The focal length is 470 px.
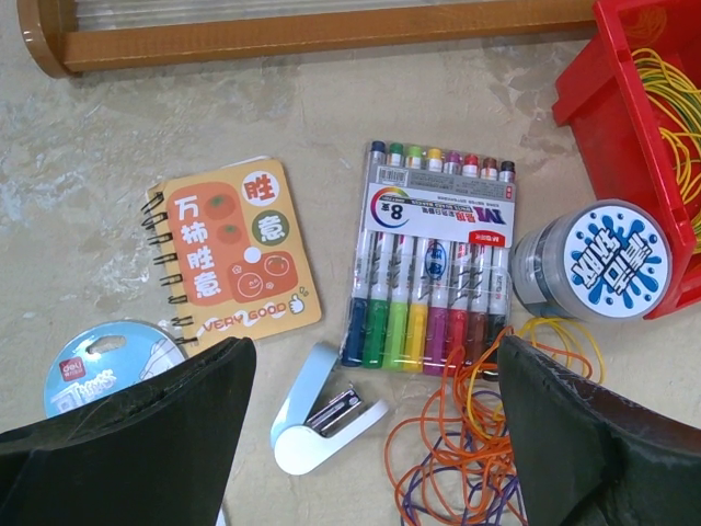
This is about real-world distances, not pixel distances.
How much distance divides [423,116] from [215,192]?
0.141 meters

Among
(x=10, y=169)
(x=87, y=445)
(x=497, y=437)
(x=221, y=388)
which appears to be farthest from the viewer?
(x=10, y=169)

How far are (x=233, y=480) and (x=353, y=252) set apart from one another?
5.99 inches

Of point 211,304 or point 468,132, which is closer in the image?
point 211,304

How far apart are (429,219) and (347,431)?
0.434 ft

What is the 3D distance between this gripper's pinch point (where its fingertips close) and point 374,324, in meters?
0.133

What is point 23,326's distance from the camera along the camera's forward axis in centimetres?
29.1

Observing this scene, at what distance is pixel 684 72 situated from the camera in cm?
31.0

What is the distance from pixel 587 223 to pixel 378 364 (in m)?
0.140

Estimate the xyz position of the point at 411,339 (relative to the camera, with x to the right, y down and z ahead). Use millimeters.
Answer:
(37, 45, 279)

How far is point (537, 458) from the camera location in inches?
4.12

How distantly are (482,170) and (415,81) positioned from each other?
0.076 metres

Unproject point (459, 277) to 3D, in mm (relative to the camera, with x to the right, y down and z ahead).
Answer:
(67, 9, 285)

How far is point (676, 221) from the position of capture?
0.748ft

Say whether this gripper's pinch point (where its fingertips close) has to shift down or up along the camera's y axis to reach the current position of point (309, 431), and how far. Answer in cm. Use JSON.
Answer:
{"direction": "down", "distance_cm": 6.6}

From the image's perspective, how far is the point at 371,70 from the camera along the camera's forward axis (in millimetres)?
313

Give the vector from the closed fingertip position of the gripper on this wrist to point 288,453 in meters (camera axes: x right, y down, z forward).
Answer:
(-0.041, 0.076, 0.110)

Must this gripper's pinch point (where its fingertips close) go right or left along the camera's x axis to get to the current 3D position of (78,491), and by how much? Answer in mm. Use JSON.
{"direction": "left", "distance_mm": 46}

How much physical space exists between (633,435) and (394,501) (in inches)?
9.58

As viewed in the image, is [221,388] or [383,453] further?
[383,453]

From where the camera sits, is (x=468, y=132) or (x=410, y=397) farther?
(x=468, y=132)

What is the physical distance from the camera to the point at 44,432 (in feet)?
0.255

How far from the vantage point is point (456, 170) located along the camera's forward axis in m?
0.294

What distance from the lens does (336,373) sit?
0.289 metres

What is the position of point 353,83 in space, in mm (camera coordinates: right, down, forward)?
(2, -118, 312)

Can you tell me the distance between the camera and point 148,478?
88 millimetres

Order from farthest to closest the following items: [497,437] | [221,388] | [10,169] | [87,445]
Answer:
[10,169] → [497,437] → [221,388] → [87,445]
